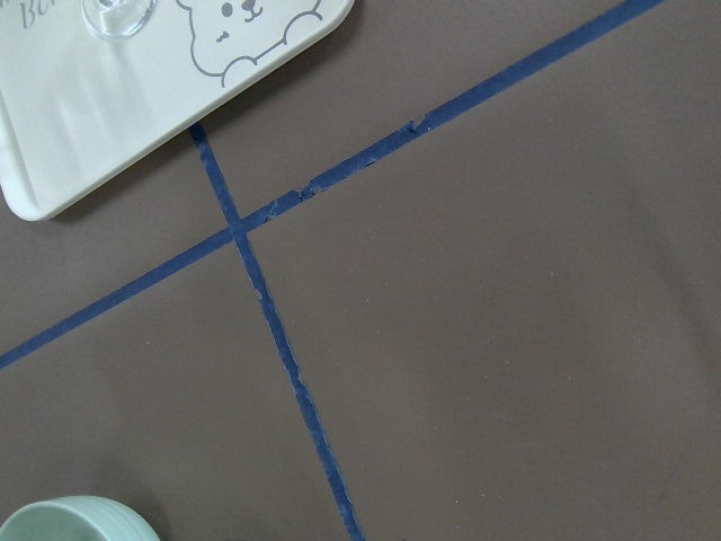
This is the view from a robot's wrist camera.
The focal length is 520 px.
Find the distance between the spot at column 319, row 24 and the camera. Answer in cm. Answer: 31cm
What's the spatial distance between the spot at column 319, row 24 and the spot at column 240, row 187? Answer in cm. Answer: 11cm
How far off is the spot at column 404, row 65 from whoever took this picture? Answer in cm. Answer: 30cm
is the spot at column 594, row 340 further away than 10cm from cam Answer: yes
